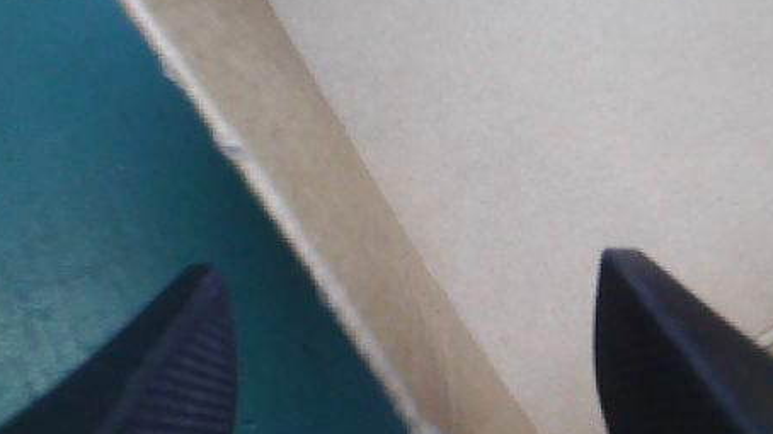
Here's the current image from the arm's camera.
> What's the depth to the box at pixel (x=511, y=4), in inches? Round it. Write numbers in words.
nine inches
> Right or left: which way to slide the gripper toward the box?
right
